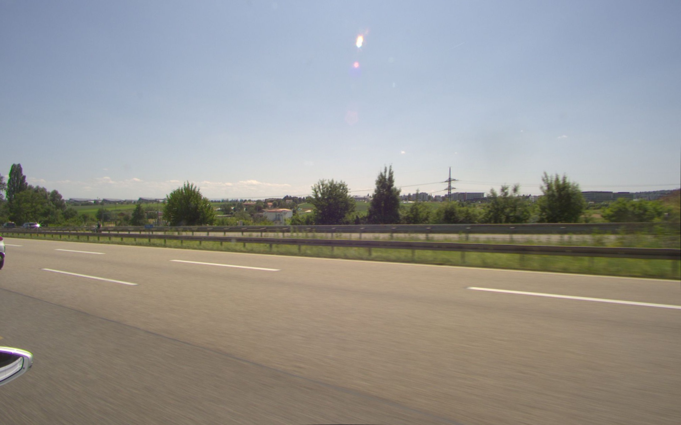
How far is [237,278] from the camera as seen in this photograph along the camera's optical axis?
31.0ft

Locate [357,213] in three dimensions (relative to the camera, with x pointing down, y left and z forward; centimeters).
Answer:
(-59, -176, 3706)

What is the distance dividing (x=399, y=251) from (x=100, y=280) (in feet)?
39.2

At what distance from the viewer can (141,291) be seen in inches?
305

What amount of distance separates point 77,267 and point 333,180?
29.4 m

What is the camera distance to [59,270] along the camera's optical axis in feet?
36.8

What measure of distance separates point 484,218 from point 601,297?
83.5 feet

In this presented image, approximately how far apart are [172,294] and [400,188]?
30193 millimetres

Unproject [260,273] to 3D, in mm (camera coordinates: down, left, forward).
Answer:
(1589, 2455, 10586)

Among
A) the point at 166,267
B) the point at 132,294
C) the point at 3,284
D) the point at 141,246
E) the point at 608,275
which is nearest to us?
the point at 132,294

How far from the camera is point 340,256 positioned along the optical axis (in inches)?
603

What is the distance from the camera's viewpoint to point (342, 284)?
8.68 m

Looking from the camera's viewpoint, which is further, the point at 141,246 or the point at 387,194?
the point at 387,194

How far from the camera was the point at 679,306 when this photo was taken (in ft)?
21.1

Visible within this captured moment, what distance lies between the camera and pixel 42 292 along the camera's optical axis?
25.2 feet

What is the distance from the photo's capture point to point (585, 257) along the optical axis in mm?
10877

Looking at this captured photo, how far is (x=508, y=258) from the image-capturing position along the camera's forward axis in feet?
43.1

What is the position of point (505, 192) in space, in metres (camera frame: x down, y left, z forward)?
(-2.23, -14.52, 30.80)

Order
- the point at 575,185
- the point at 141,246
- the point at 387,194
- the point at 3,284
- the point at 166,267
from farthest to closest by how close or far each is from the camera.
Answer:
the point at 387,194 > the point at 575,185 > the point at 141,246 > the point at 166,267 > the point at 3,284

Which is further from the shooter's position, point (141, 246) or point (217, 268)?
point (141, 246)

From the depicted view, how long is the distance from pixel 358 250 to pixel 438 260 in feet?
17.7

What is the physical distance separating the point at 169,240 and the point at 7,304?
19.7 m

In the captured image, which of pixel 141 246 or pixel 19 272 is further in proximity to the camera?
pixel 141 246
